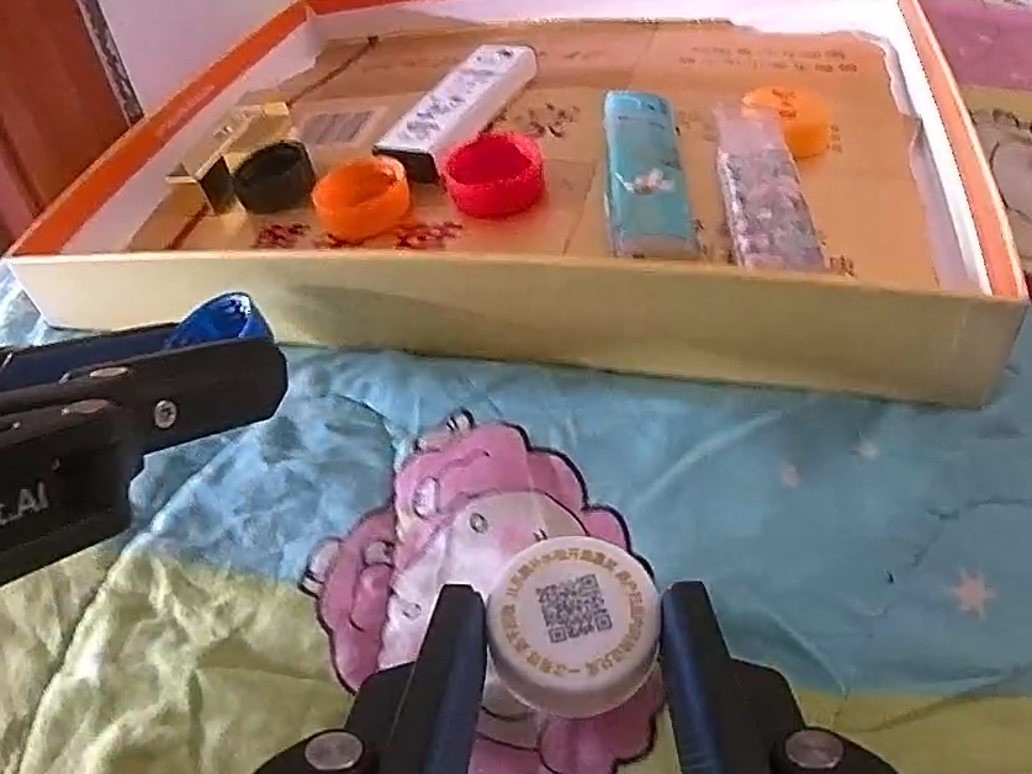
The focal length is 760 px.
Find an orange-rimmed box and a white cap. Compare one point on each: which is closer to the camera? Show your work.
Orange-rimmed box: pixel (670, 319), depth: about 16.1 cm
White cap: pixel (573, 614), depth: about 12.0 cm
Comparison: 12.0 < 16.1
Closer: white cap
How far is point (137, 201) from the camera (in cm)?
25.9
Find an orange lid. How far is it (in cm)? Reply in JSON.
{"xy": [806, 118], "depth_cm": 22.2}
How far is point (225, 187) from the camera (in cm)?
25.6
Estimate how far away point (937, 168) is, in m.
0.21
